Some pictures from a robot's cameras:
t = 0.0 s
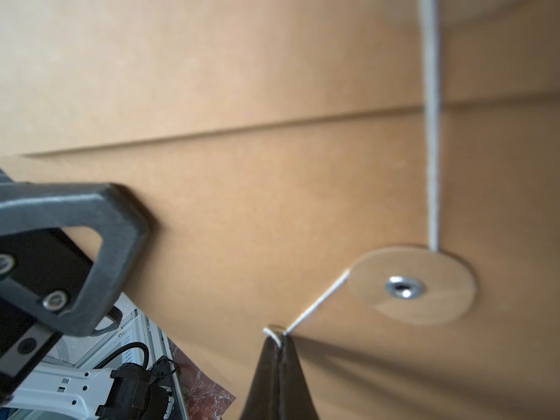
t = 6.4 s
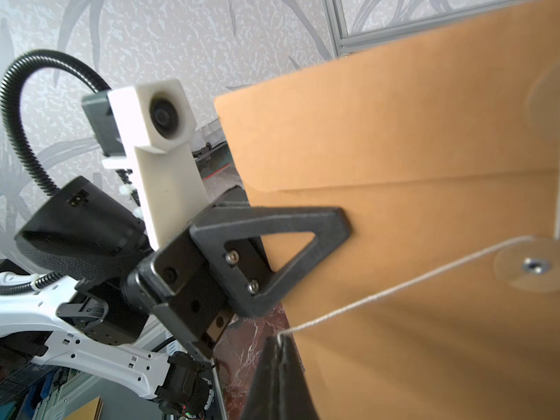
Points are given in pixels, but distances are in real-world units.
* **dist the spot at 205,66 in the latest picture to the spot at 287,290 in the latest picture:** 0.591 metres
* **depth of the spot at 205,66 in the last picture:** 0.563 metres
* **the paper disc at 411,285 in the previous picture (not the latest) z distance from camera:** 0.051 metres
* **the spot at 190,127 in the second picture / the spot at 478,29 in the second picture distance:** 0.127 metres
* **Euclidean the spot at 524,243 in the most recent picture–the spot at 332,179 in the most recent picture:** 0.070 metres
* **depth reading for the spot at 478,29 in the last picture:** 0.064 metres
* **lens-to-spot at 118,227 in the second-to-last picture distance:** 0.065 metres
